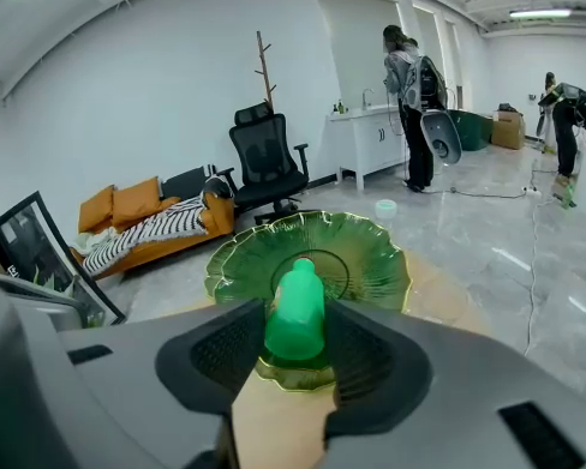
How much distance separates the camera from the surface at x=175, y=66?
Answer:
Its depth is about 1101 mm.
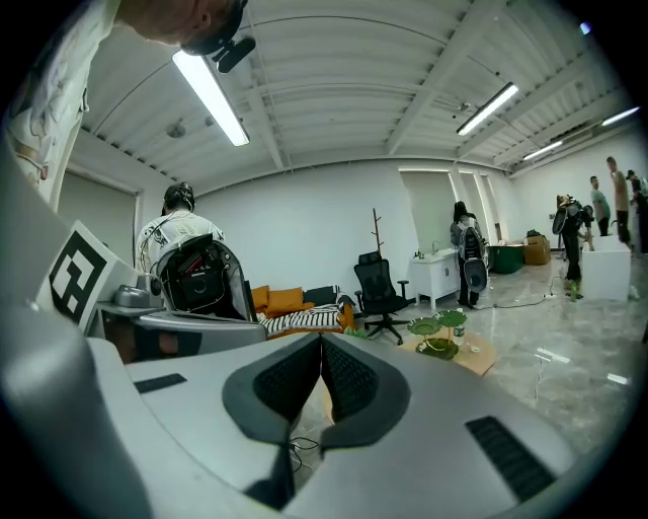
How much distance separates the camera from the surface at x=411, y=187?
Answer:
Its depth is about 2594 mm.
